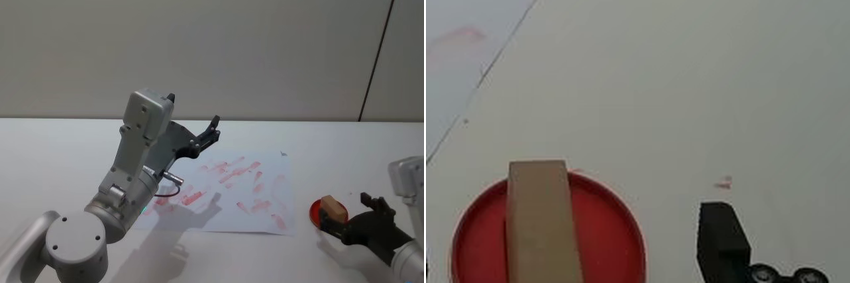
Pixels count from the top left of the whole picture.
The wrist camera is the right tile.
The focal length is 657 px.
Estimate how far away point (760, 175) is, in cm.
25.2
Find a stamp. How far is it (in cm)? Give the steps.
Pixel: (546, 247)
Opposite edges: (508, 253), (578, 250)
Size in pixels = sqrt((578 - 508)**2 + (253 - 250)**2) = 70 px
True size ~ 1.9 cm
Distance = focal length * true size / size in pixels = 657 * 1.9 / 70 = 17.8 cm
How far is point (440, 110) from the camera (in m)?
0.274
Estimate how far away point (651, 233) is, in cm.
23.4
